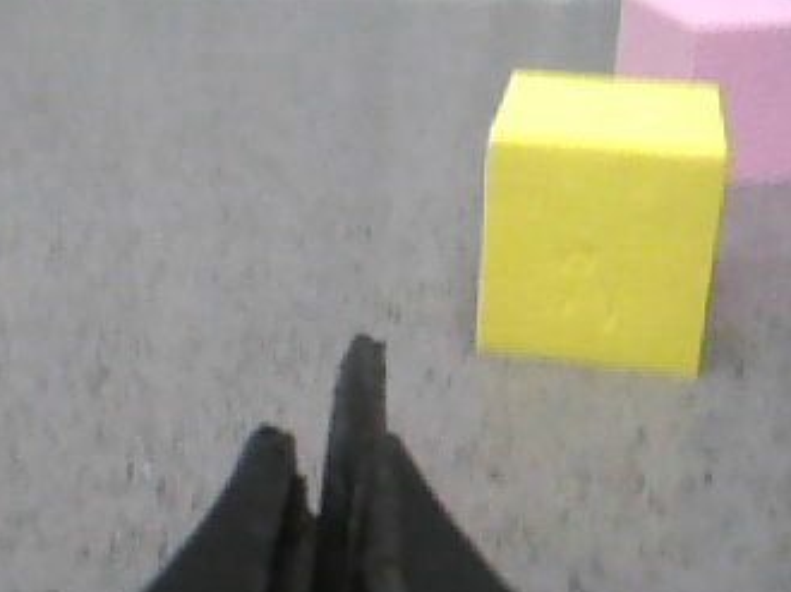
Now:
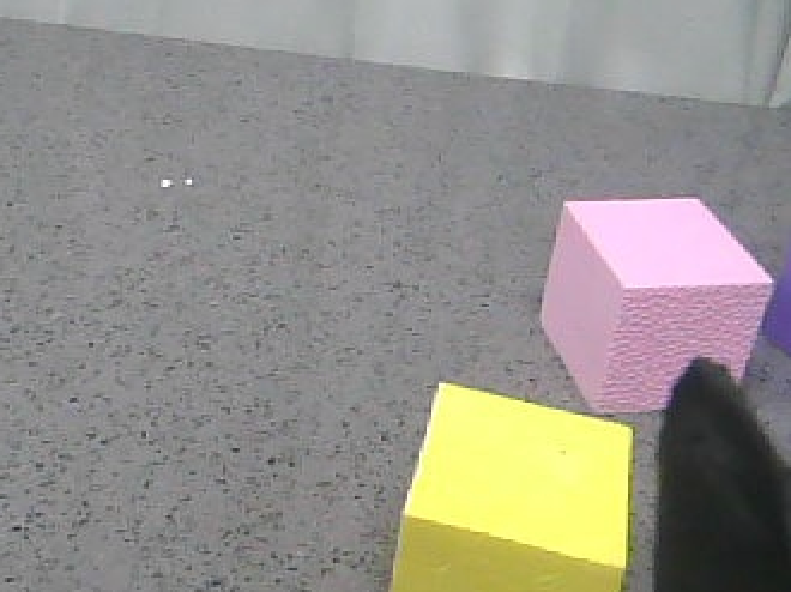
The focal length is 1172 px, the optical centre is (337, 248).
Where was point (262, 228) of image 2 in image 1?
[320, 96]
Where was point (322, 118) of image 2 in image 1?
[372, 29]
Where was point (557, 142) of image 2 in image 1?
[609, 32]
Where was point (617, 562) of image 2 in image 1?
[716, 153]
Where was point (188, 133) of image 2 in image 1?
[240, 44]
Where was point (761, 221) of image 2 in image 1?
out of view
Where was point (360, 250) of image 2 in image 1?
[421, 104]
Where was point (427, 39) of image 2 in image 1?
out of view
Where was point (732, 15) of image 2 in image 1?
out of view
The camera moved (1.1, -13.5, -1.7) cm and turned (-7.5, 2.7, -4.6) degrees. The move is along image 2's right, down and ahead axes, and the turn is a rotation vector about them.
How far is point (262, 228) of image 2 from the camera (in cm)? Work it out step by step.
In image 1: (320, 96)
Lens distortion: small
Corrected for the turn = (320, 96) rotated by (7.5, -2.7, 4.6) degrees = (282, -67)
Parallax in y = -67 - 228 = -295 px
Pixels from centre = -67 - 248 = -315 px
Depth = (focal length × move down - pixels from centre × move ahead) / parallax = (1172 × (-13.5) - (-315) × (-1.7)) / (-295) = (-15822 - 535.5) / (-295) = -16357.5 / (-295) = 55.4 cm
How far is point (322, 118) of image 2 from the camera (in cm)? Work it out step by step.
In image 1: (372, 29)
Lens distortion: small
Corrected for the turn = (372, 29) rotated by (7.5, -2.7, 4.6) degrees = (341, -133)
Parallax in y = -133 - 118 = -251 px
Pixels from centre = -133 - 248 = -381 px
Depth = (focal length × move down - pixels from centre × move ahead) / parallax = (1172 × (-13.5) - (-381) × (-1.7)) / (-251) = (-15822 - 647.7) / (-251) = -16469.7 / (-251) = 65.6 cm
